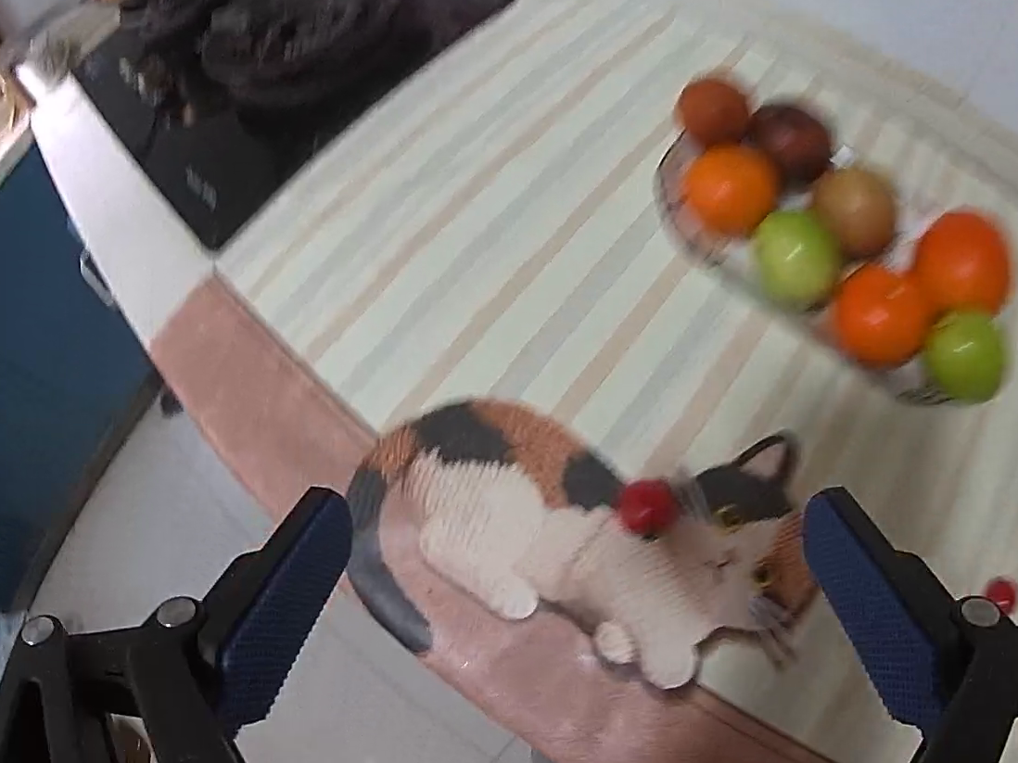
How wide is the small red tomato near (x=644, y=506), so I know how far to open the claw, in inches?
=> around 1.3 in
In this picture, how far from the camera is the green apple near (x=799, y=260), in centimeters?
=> around 31.6 cm
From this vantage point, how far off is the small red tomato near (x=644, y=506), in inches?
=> around 11.3 in
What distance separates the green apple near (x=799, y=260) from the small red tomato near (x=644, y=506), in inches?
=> around 6.6 in
